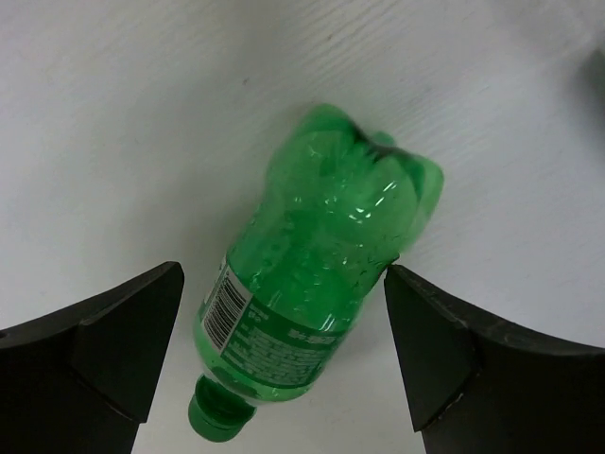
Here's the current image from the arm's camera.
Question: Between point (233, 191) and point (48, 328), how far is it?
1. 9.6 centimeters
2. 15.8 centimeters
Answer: 1

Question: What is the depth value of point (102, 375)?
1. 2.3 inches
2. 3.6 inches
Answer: 2

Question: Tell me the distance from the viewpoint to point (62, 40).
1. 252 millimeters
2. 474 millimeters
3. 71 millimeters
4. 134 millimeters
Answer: 4

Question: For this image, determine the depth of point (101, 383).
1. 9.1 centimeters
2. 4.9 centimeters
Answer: 1

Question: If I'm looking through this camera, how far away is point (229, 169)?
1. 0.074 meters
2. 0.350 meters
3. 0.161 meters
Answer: 3

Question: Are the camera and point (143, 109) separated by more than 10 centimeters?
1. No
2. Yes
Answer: 2

